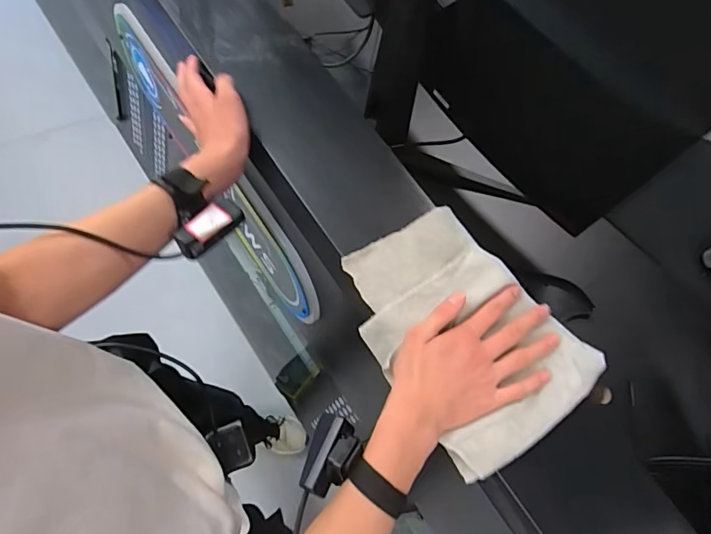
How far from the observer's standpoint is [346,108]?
0.592m

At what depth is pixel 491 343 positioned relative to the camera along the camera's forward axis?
1.512ft

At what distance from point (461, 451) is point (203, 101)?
0.466 meters

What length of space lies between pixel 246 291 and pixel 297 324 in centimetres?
16.5

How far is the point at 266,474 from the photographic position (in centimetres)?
120.1

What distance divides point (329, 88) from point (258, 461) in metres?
1.006

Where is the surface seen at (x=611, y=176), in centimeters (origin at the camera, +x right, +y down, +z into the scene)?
(33.1, -11.6, 60.7)

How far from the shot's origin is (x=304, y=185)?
60.6cm

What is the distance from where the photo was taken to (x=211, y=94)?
538 mm

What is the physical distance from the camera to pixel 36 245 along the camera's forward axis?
0.393 meters

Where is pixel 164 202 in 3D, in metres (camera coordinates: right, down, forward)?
(-0.190, -0.064, 0.470)

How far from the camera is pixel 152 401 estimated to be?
1.445 ft

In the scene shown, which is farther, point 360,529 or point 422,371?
point 422,371

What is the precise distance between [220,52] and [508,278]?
1.461 feet

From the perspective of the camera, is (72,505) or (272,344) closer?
(72,505)

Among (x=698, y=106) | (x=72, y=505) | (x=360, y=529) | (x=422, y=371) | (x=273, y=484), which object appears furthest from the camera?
(x=273, y=484)

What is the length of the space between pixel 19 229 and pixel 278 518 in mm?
531

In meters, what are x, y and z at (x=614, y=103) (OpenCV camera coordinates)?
(0.291, -0.182, 0.531)

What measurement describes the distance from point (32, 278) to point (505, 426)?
43.9 centimetres

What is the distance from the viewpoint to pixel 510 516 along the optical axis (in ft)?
1.480

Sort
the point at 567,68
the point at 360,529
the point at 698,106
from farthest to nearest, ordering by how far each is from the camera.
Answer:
the point at 567,68 → the point at 698,106 → the point at 360,529

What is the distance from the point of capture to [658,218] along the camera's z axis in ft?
2.694

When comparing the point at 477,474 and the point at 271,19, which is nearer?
the point at 477,474
